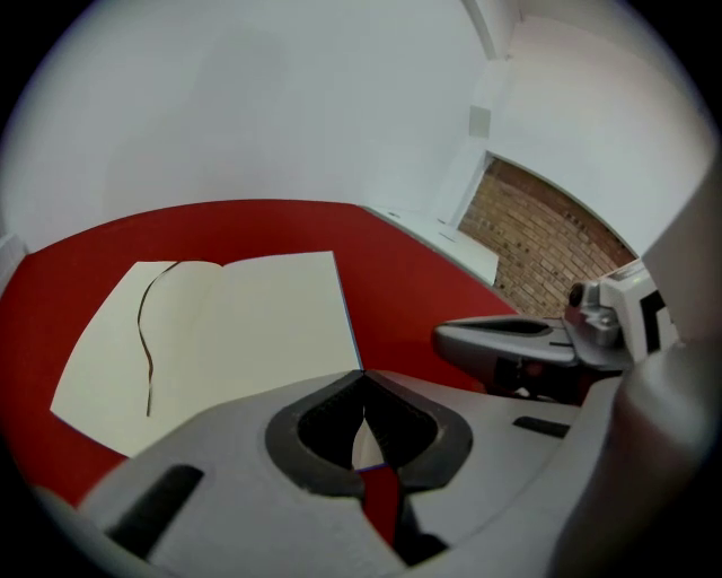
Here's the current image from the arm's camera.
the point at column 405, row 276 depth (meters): 0.319
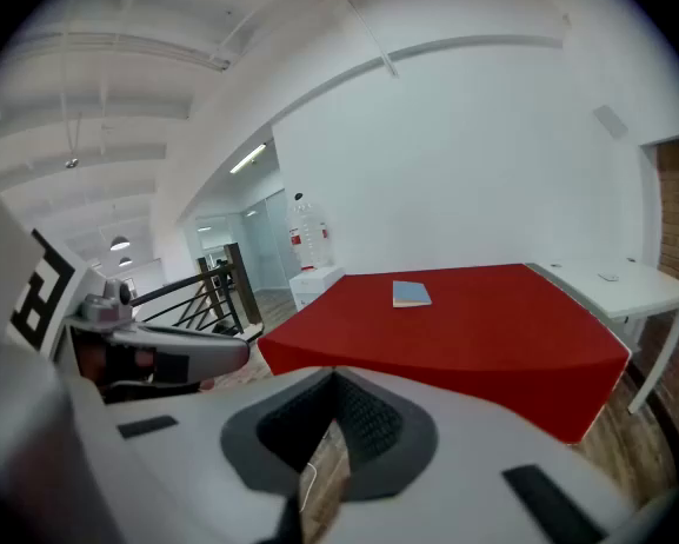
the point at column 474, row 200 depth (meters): 0.826
